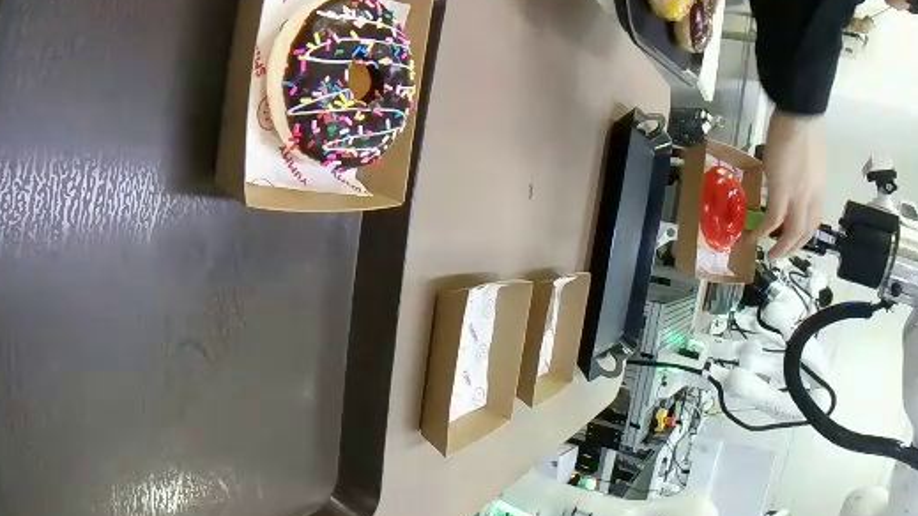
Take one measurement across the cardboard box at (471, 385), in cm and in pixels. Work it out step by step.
Actual size ≈ 14.7 cm
Edge pixels: (464, 446), (485, 285)
Apparent size = √((485 - 464)² + (446 - 285)²) = 162 px
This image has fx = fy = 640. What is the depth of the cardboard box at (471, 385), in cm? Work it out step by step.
Depth = focal length × actual size / apparent size = 640 × 14.7 / 162 = 58.1 cm
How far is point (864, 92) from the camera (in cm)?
409.1
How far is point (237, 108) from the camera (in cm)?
24.6
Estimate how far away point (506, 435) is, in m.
0.721
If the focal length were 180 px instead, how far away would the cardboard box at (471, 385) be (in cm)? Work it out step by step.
Depth = focal length × actual size / apparent size = 180 × 14.7 / 162 = 16.3 cm
